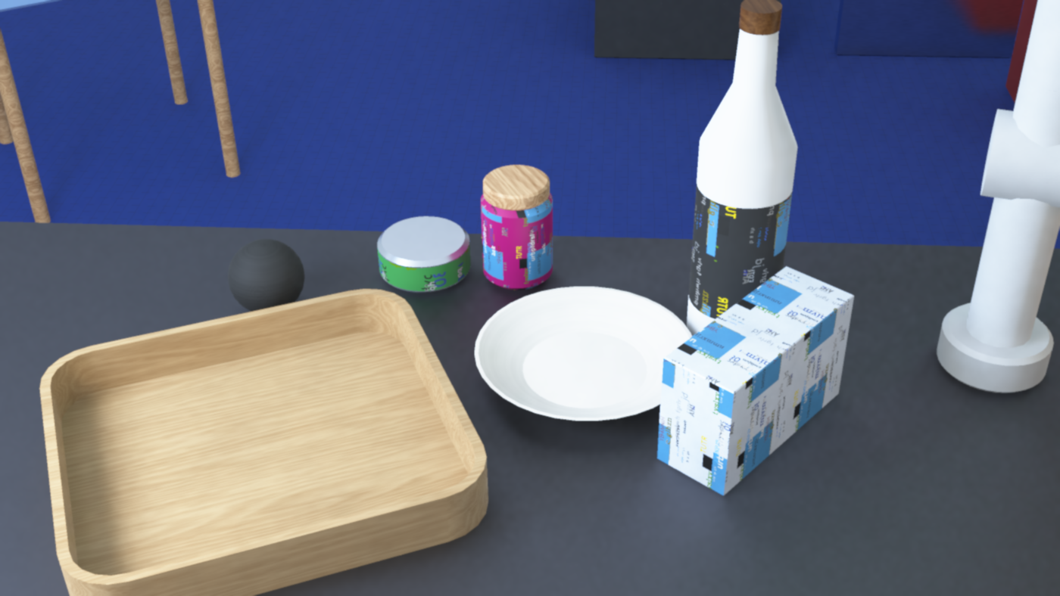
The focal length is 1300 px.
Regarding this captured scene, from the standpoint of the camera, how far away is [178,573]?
0.852 m

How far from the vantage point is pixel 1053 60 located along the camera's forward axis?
3.005 feet

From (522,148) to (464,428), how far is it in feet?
5.950

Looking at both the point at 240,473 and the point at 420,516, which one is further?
the point at 240,473

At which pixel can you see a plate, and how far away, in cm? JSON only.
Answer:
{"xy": [579, 352], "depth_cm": 109.9}

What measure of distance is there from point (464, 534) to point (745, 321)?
0.858 feet

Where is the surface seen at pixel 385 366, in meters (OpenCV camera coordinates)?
(-0.121, 0.058, 1.089)

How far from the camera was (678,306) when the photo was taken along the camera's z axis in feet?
3.807

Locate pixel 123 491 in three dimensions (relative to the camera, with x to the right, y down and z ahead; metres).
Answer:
(-0.304, 0.144, 0.968)

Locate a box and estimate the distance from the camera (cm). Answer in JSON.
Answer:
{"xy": [752, 378], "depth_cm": 91.8}

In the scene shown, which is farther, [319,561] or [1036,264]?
[1036,264]

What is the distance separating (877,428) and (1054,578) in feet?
0.594

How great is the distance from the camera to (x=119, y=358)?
3.468ft

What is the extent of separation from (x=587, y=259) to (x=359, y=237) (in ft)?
0.738

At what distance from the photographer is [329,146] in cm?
274.5

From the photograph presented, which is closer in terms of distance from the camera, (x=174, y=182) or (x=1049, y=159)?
(x=1049, y=159)

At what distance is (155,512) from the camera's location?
0.949m

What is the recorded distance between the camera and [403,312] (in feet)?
3.567

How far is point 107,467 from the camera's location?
990 mm
